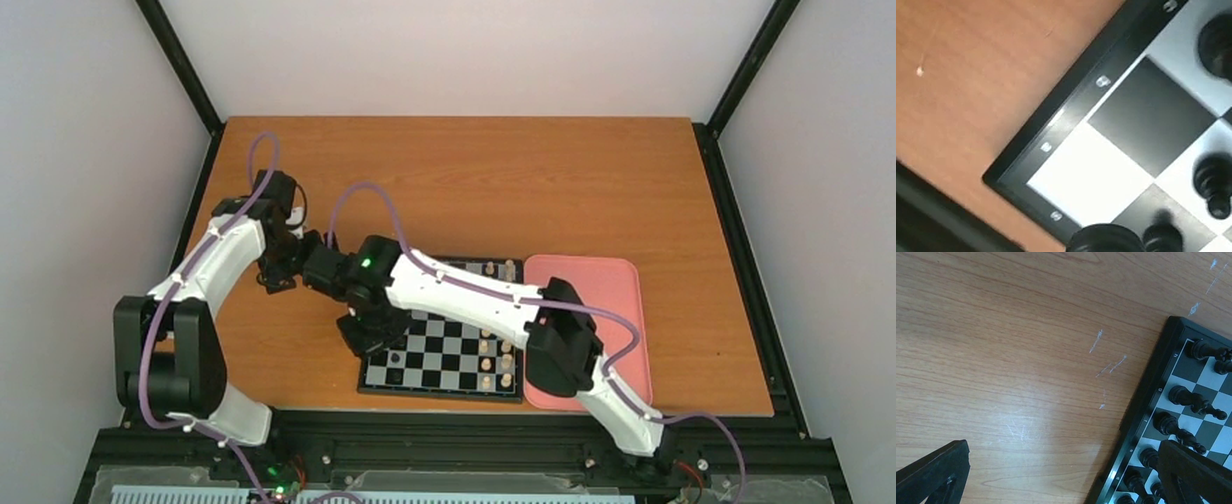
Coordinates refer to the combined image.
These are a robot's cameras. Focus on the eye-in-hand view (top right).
Prompt: Now determine: the surface at (1112, 53) or the surface at (964, 26), which is farther from the camera?
Response: The surface at (964, 26) is deeper.

Prompt: Now determine: the board at (1131, 102) or the surface at (918, 16), which is farther from the camera?
Response: The surface at (918, 16) is deeper.

Prompt: Now determine: the surface at (1226, 11) or the surface at (940, 5), which is farther from the camera?
Response: The surface at (940, 5) is deeper.

Prompt: Now determine: the surface at (1053, 251) or the standing black pawn at (1162, 246), which is farther from the camera?
Response: The surface at (1053, 251) is deeper.

Prompt: Give the 3D distance separating the board at (1131, 102) and the standing black pawn at (1162, 246). (in mm)
Response: The distance is about 53 mm.

Prompt: How far away does the surface at (1178, 227) sit from the point where this was shot? (in mm)
Response: The camera is 167 mm from the surface at (1178, 227).

